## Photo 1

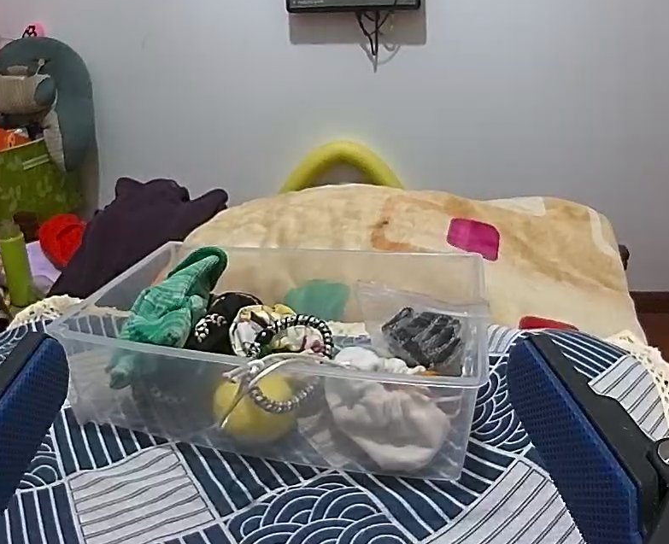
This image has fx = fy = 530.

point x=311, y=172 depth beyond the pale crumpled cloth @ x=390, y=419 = 1.37 m.
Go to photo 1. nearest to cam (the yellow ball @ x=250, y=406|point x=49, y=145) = The yellow ball @ x=250, y=406.
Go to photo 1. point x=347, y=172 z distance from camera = 1.62 m.
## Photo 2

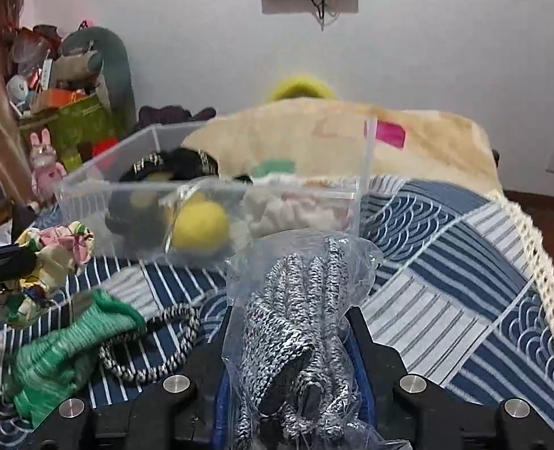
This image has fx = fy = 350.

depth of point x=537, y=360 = 0.15 m.
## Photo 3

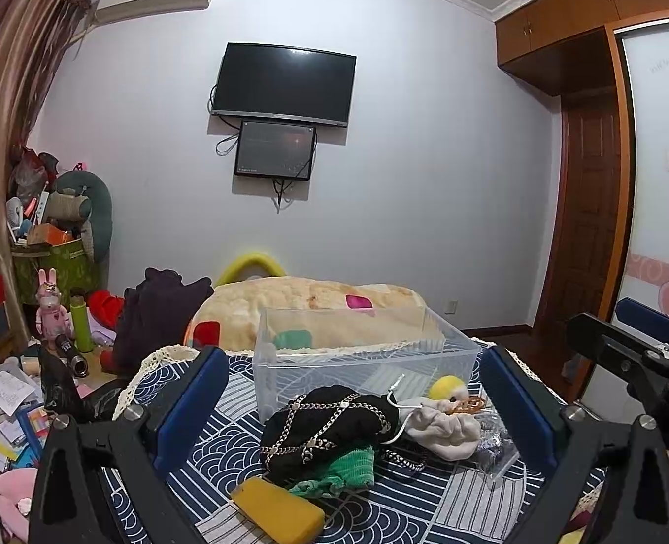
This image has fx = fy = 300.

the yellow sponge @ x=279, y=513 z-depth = 0.16 m.
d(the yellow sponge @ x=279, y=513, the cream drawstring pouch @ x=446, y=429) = 0.15 m.
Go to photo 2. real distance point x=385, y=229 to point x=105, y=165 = 0.27 m.
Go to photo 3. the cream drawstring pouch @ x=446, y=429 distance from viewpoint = 0.22 m.
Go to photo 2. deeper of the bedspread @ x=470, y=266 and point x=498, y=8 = Point x=498, y=8.
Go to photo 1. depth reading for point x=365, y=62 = 1.49 m.
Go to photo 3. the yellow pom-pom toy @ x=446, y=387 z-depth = 0.29 m.
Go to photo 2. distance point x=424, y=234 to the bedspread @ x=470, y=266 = 0.04 m.
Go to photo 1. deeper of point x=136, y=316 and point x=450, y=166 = Point x=450, y=166.
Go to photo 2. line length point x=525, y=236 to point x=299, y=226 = 0.19 m.
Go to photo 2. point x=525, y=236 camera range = 0.24 m.
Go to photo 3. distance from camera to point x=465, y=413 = 0.23 m.
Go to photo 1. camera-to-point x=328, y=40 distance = 1.47 m.
